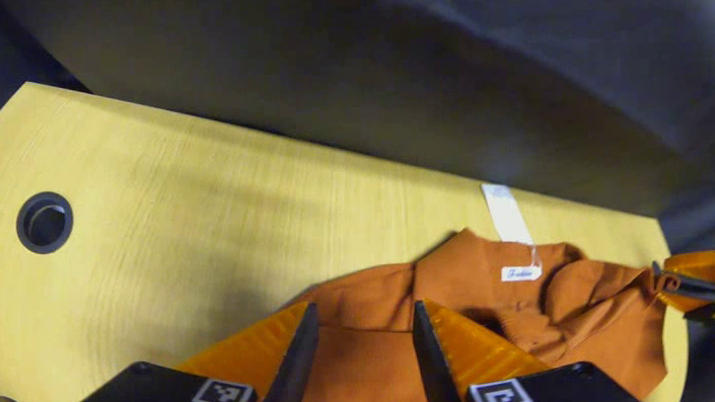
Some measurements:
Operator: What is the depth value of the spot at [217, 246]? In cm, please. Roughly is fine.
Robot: 20
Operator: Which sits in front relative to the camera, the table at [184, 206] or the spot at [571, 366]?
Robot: spot at [571, 366]
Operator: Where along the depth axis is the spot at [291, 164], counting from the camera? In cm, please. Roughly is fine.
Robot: 25
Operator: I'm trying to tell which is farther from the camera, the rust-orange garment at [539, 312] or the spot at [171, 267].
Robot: rust-orange garment at [539, 312]
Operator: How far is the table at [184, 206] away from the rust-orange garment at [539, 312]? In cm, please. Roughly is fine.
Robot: 31
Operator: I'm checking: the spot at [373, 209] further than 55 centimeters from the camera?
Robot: No
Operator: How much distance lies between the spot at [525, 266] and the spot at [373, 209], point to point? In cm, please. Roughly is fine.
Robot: 15
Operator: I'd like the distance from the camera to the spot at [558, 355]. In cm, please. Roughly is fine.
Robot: 21
